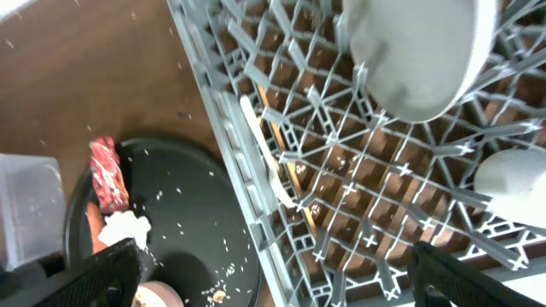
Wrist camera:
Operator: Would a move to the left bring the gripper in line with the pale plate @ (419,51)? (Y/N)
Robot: N
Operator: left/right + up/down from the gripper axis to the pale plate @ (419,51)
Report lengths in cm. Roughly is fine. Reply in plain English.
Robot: It's 14 centimetres to the right and 5 centimetres up.
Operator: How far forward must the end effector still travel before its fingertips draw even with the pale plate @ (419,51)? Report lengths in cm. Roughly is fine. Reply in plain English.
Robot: The pale plate @ (419,51): 20 centimetres.
